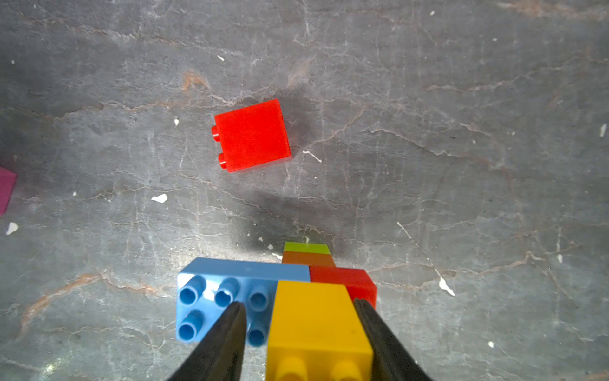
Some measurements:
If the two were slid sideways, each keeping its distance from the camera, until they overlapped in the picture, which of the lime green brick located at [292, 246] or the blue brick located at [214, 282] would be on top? The blue brick
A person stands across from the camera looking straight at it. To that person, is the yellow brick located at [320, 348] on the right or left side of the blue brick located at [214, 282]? Left
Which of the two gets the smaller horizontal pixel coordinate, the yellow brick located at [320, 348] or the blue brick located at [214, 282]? The blue brick
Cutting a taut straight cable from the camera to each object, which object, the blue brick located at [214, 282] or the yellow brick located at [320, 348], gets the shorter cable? The yellow brick
